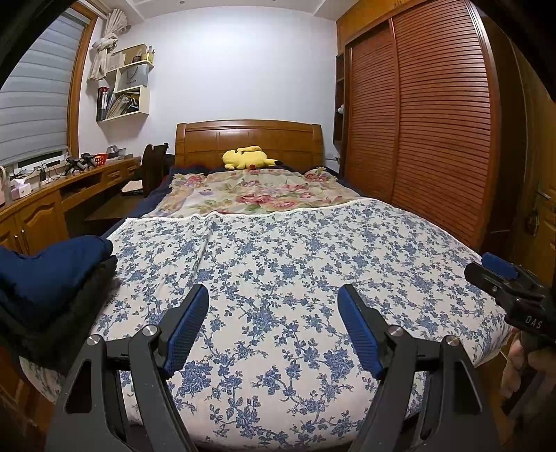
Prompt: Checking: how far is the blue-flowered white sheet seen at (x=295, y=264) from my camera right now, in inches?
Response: Estimated at 23.1 in.

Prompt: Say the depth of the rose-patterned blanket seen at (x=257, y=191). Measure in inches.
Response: 51.8 in.

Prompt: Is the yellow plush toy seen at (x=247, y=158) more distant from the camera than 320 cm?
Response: No.

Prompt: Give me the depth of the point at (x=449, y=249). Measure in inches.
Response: Close to 22.7 in.

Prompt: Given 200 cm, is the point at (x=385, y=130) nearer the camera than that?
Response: Yes.

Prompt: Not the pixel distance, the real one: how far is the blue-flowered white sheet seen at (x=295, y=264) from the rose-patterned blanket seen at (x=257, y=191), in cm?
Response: I get 82.1 cm.

